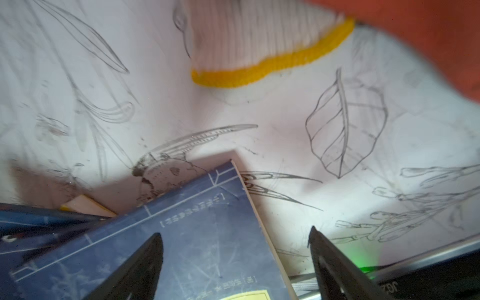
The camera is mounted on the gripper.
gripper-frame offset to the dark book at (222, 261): left 1 cm; down 3 cm; forward 1 cm
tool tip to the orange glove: 12 cm
